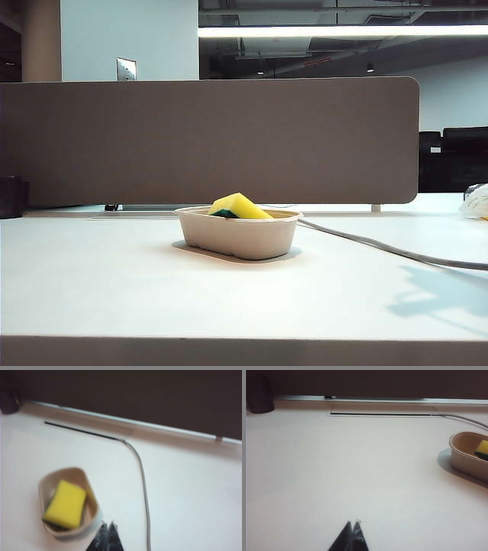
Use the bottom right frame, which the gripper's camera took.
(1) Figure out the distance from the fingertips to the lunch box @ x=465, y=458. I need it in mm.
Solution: About 282 millimeters.
